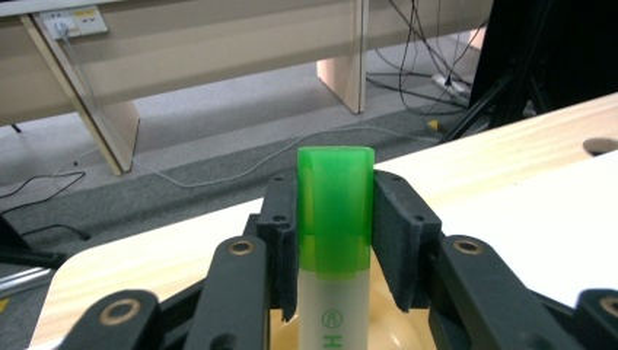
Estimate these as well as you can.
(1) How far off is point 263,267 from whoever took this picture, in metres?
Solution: Depth: 0.065 m.
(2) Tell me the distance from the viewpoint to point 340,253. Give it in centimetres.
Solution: 9.6 cm, roughly.
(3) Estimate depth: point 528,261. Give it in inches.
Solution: Point 528,261 sits about 9.5 in away.
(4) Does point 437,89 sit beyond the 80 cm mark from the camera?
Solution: yes
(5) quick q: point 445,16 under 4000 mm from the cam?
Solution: yes
